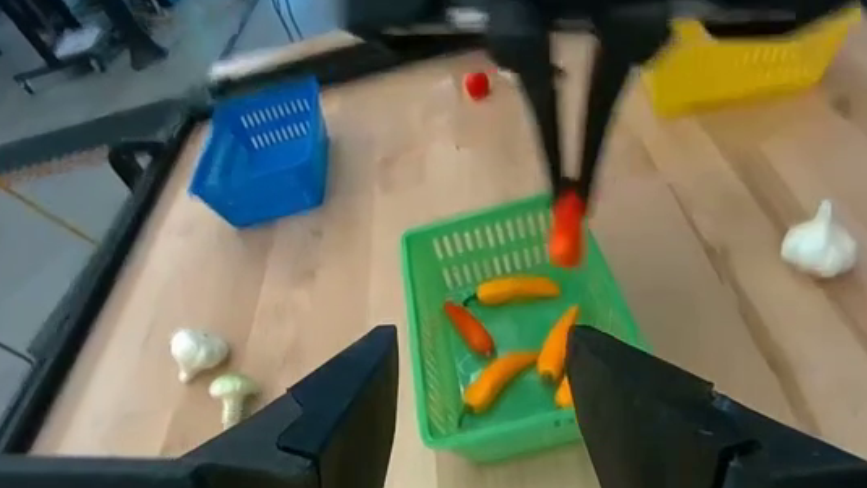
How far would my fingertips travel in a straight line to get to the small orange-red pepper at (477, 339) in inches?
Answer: 8.7 in.
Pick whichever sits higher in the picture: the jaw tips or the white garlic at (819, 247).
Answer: The white garlic at (819, 247).
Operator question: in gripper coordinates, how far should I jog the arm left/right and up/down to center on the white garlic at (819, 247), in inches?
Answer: Right 8.1 in / down 1.4 in.
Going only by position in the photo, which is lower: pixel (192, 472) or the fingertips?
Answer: Pixel (192, 472).
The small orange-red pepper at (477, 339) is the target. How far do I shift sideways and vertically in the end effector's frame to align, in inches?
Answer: Right 0.6 in / down 3.9 in.
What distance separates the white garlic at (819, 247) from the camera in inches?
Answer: 11.6 in.
